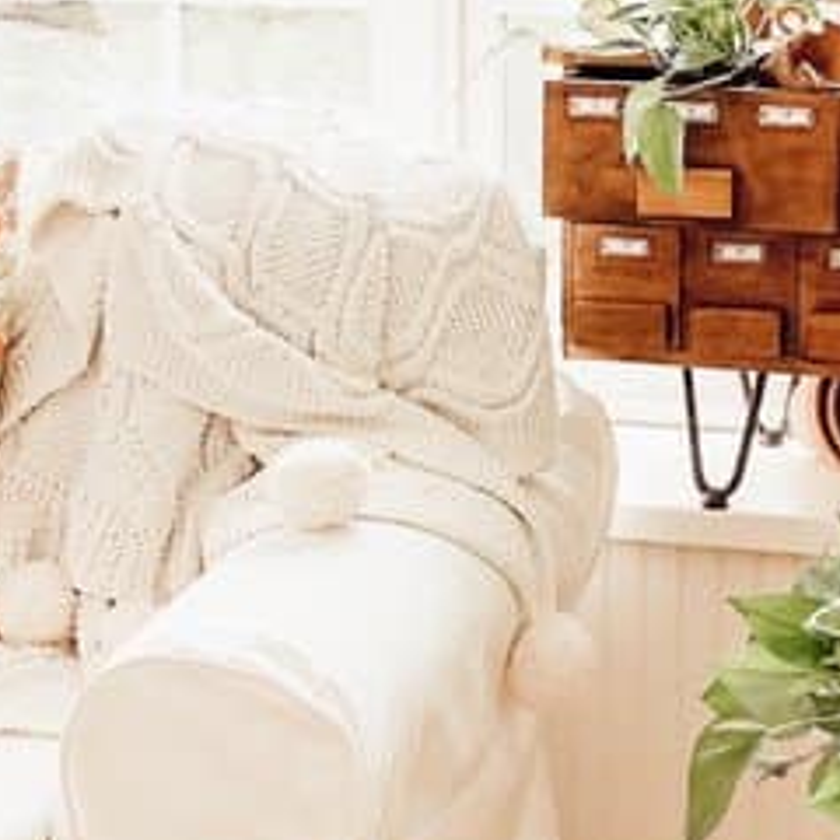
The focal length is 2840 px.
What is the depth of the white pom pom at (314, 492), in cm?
252.7
